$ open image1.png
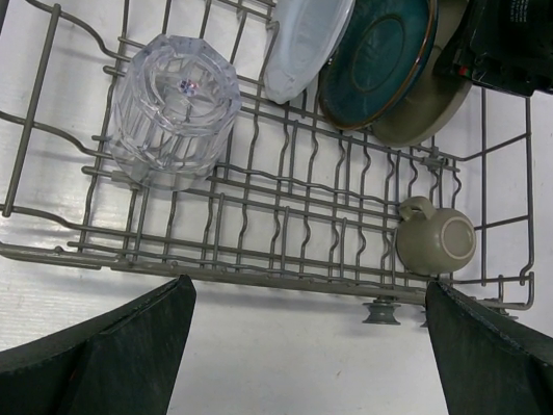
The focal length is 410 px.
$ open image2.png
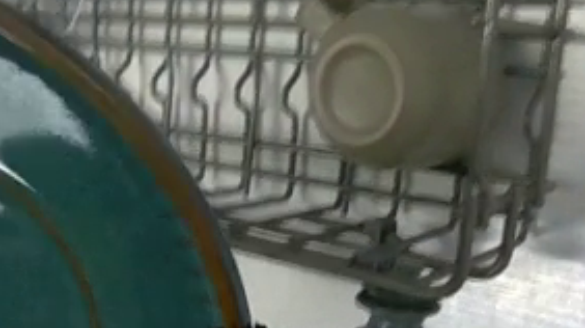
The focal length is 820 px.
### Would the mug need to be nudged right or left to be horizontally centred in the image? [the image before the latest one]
left

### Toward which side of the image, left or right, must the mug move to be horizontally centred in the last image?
left

